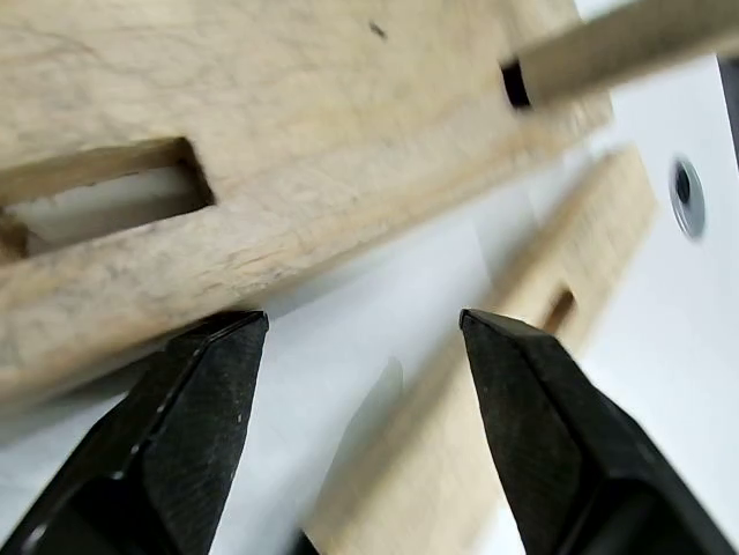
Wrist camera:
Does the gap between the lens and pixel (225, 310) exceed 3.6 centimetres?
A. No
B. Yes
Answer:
B. Yes
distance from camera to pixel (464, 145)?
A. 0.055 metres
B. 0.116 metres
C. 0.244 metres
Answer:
B. 0.116 metres
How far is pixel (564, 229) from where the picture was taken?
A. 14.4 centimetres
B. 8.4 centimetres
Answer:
A. 14.4 centimetres
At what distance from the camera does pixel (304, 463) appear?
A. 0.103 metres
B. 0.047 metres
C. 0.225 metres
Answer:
A. 0.103 metres
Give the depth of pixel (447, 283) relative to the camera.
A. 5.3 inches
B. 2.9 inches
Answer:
A. 5.3 inches
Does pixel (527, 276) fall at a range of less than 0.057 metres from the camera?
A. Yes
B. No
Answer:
B. No
